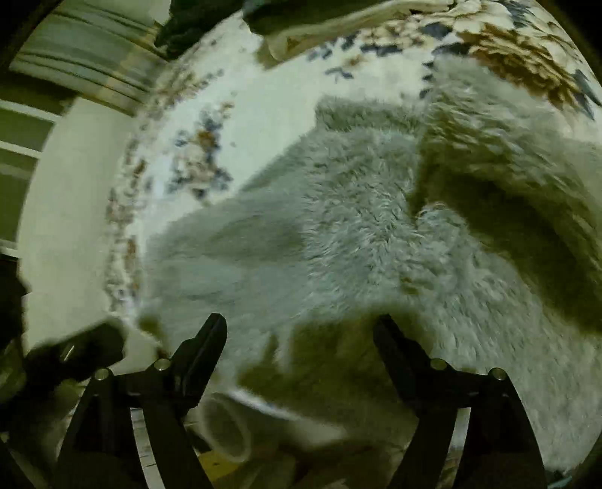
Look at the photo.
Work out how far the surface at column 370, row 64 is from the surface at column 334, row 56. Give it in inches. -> 2 inches.
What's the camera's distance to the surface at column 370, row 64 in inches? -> 7 inches.
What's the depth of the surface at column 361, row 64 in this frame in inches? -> 7 inches.
